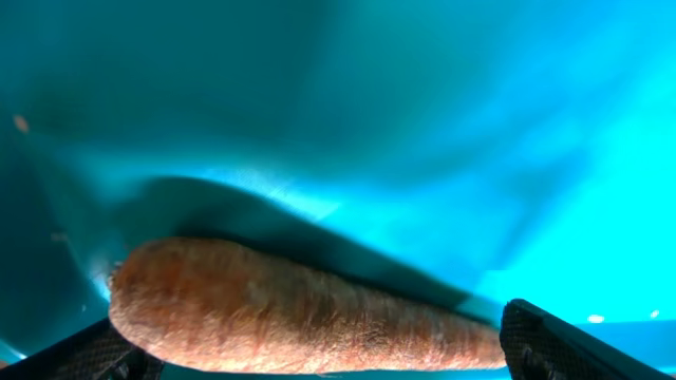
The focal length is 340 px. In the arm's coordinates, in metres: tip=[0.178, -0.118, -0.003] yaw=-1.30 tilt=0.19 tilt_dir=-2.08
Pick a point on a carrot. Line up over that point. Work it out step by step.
Carrot: pixel (226, 309)
Where the gripper would land: (335, 312)
Error right in the image ~ -0.023 m
Error up in the image ~ 0.025 m
Image right, in the arm's axes = (cos(yaw), sin(yaw)) = (cos(-1.30), sin(-1.30)) = (0.267, -0.964)
Image up, in the arm's axes = (-sin(yaw), cos(yaw)) = (0.964, 0.267)
Move = error right * image right + error up * image up = -0.023 * (0.267, -0.964) + 0.025 * (0.964, 0.267) = (0.018, 0.029) m
Target = tip + move = (0.178, -0.118) + (0.018, 0.029) = (0.196, -0.089) m
Length of the move = sqrt(0.018**2 + 0.029**2) = 0.034 m
Lined up already (within 0.02 m)? 0.034 >= 0.02, so no
